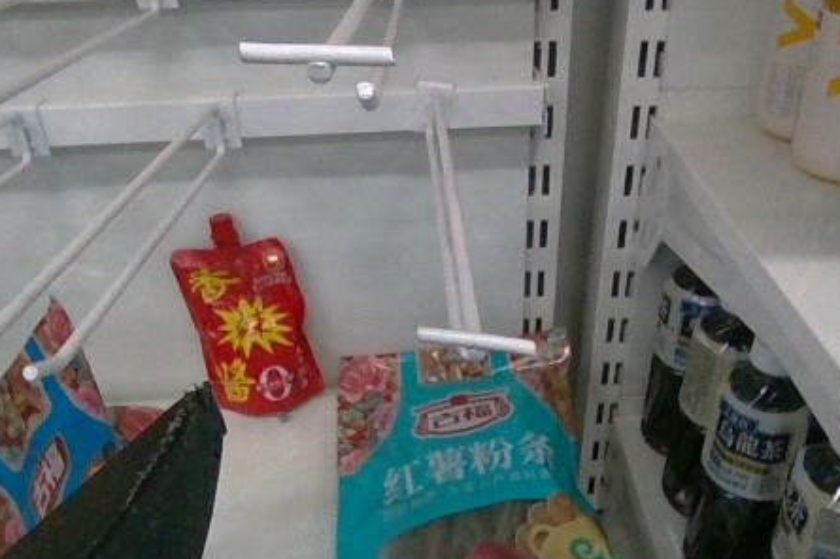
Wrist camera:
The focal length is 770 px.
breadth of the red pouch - 0.088 metres
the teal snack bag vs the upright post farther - the upright post
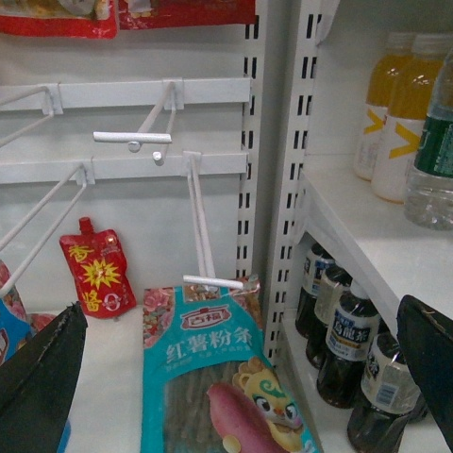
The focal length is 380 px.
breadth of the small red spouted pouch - 0.090 metres
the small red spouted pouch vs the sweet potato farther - the small red spouted pouch
